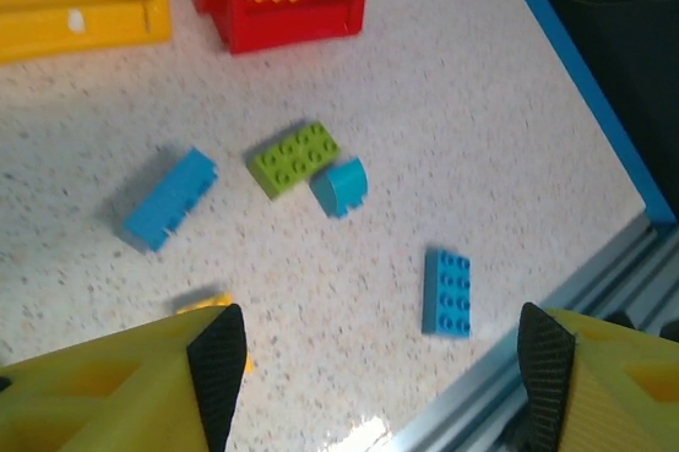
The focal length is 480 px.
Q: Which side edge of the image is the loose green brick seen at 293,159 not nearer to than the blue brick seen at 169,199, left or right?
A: left
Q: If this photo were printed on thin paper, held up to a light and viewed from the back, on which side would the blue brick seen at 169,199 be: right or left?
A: right
